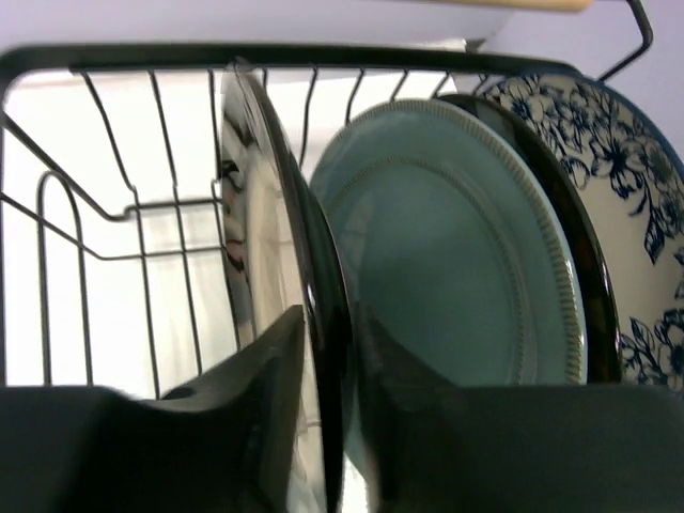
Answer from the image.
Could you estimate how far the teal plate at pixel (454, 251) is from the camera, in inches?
Around 7.6 in.

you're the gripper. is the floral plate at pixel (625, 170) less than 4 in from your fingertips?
nope

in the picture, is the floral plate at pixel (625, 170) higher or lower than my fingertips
Higher.

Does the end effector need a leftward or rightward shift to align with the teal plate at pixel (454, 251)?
Right.

